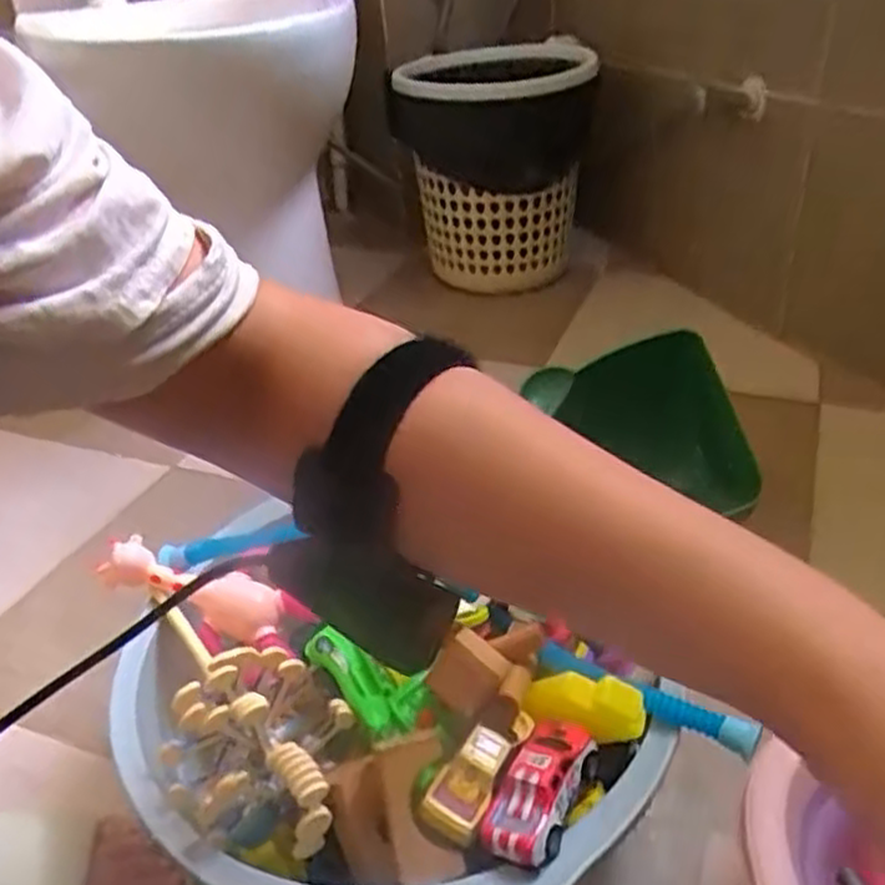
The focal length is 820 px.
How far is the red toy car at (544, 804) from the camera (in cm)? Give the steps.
Edge pixels: (567, 723), (508, 862)
Actual span: about 6.8 cm
Span in the image = sqrt((567 - 508)^2 + (862 - 723)^2) = 151 px
Distance = focal length * actual span / span in the image = 820 * 6.8 / 151 = 36.9 cm
